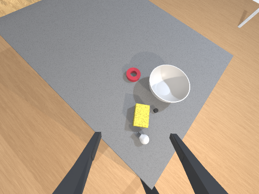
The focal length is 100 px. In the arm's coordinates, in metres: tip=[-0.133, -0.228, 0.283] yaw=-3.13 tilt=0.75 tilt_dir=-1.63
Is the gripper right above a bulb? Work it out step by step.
Bulb: pixel (143, 138)
Where the gripper would land if it went straight down: (124, 131)
Error right in the image ≈ 0.067 m
Error up in the image ≈ -0.024 m
Image right, in the arm's axes = (cos(yaw), sin(yaw)) = (cos(-3.13), sin(-3.13)) = (-1.000, -0.012)
Image up, in the arm's axes = (-sin(yaw), cos(yaw)) = (0.012, -1.000)
Move = error right * image right + error up * image up = 0.067 * (-1.000, -0.012) + (-0.024) * (0.012, -1.000) = (-0.067, 0.023) m
Target = tip + move = (-0.133, -0.228) + (-0.067, 0.023) = (-0.200, -0.205) m
Length of the move = sqrt((-0.067)^2 + 0.023^2) = 0.071 m
Lined up (within 0.02 m)? 0.071 >= 0.02, so no
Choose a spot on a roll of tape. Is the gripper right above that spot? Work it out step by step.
Roll of tape: pixel (133, 71)
Where the gripper would land if it went straight down: (124, 131)
Error right in the image ≈ 0.035 m
Error up in the image ≈ 0.269 m
Image right, in the arm's axes = (cos(yaw), sin(yaw)) = (cos(-3.13), sin(-3.13)) = (-1.000, -0.012)
Image up, in the arm's axes = (-sin(yaw), cos(yaw)) = (0.012, -1.000)
Move = error right * image right + error up * image up = 0.035 * (-1.000, -0.012) + 0.269 * (0.012, -1.000) = (-0.032, -0.269) m
Target = tip + move = (-0.133, -0.228) + (-0.032, -0.269) = (-0.165, -0.497) m
Length of the move = sqrt((-0.032)^2 + (-0.269)^2) = 0.271 m
Lined up (within 0.02 m)? 0.271 >= 0.02, so no
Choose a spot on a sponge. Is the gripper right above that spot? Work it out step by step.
Sponge: pixel (141, 116)
Where the gripper would land if it went straight down: (124, 131)
Error right in the image ≈ 0.062 m
Error up in the image ≈ 0.055 m
Image right, in the arm's axes = (cos(yaw), sin(yaw)) = (cos(-3.13), sin(-3.13)) = (-1.000, -0.012)
Image up, in the arm's axes = (-sin(yaw), cos(yaw)) = (0.012, -1.000)
Move = error right * image right + error up * image up = 0.062 * (-1.000, -0.012) + 0.055 * (0.012, -1.000) = (-0.061, -0.056) m
Target = tip + move = (-0.133, -0.228) + (-0.061, -0.056) = (-0.194, -0.284) m
Length of the move = sqrt((-0.061)^2 + (-0.056)^2) = 0.083 m
Lined up (within 0.02 m)? 0.083 >= 0.02, so no
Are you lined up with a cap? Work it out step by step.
Cap: pixel (156, 110)
Where the gripper would land if it went straight down: (124, 131)
Error right in the image ≈ 0.131 m
Error up in the image ≈ 0.084 m
Image right, in the arm's axes = (cos(yaw), sin(yaw)) = (cos(-3.13), sin(-3.13)) = (-1.000, -0.012)
Image up, in the arm's axes = (-sin(yaw), cos(yaw)) = (0.012, -1.000)
Move = error right * image right + error up * image up = 0.131 * (-1.000, -0.012) + 0.084 * (0.012, -1.000) = (-0.130, -0.086) m
Target = tip + move = (-0.133, -0.228) + (-0.130, -0.086) = (-0.263, -0.314) m
Length of the move = sqrt((-0.130)^2 + (-0.086)^2) = 0.156 m
Lined up (within 0.02 m)? 0.156 >= 0.02, so no
